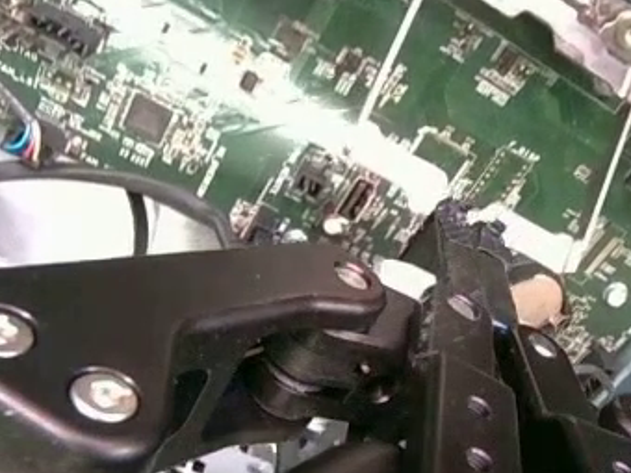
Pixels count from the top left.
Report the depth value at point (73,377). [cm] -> I'd estimate 7.2 cm.
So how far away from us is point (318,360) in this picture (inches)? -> Its depth is about 4.5 in.
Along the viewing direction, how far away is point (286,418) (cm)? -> The camera is 11.1 cm from point (286,418).
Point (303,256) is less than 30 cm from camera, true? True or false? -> True
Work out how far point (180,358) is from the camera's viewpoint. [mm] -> The depth is 86 mm.
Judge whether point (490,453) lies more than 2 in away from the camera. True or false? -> True
